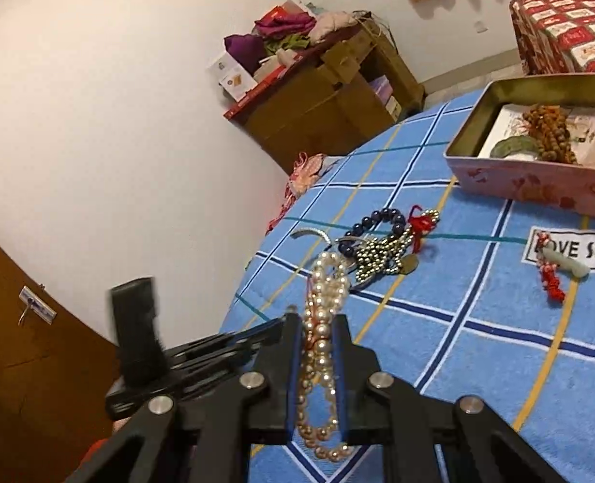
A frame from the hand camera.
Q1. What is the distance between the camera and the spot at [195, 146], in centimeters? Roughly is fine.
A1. 132cm

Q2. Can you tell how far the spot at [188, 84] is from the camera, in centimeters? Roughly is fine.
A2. 131cm

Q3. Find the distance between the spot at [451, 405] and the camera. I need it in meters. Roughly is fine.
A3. 0.07m

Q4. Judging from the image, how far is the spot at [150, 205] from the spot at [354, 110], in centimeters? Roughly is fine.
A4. 98cm

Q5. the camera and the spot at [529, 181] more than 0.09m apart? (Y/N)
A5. Y

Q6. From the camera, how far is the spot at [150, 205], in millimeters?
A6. 1156mm

